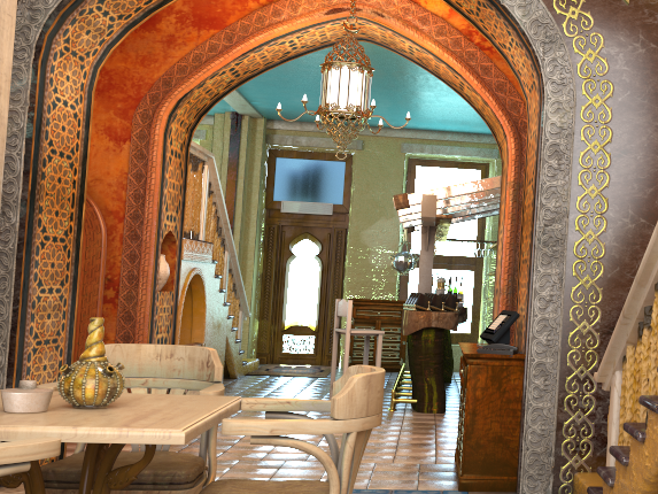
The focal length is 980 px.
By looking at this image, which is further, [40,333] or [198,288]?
[198,288]

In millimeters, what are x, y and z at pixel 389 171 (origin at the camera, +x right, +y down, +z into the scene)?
(1105, -1388, 18384)

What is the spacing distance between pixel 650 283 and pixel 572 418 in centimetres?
228

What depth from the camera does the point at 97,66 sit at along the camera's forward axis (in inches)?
342

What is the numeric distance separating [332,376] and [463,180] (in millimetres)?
6707

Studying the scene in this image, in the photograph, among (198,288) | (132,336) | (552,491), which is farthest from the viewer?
(198,288)

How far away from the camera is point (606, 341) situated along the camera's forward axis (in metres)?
7.14

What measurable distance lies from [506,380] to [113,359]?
10.5 ft

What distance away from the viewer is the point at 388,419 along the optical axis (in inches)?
444

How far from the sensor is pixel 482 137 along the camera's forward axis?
18.2 meters

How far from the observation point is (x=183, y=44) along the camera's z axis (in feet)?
35.6

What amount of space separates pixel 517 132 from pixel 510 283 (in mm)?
1624

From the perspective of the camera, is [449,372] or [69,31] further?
[449,372]

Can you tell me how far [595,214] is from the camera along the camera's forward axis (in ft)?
23.6

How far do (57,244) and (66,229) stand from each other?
0.60 feet

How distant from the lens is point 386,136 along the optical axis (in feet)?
60.2

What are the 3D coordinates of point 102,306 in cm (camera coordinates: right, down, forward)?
(-220, 61, 1082)

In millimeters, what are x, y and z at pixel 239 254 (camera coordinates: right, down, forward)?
(-1487, 137, 18111)

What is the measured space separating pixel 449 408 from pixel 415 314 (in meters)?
1.53

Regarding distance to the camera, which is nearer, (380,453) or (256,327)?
(380,453)

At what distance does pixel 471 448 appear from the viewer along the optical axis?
23.9 ft

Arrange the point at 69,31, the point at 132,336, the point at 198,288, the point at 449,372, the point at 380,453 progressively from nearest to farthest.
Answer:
the point at 69,31, the point at 380,453, the point at 132,336, the point at 198,288, the point at 449,372

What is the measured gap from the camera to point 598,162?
23.7ft
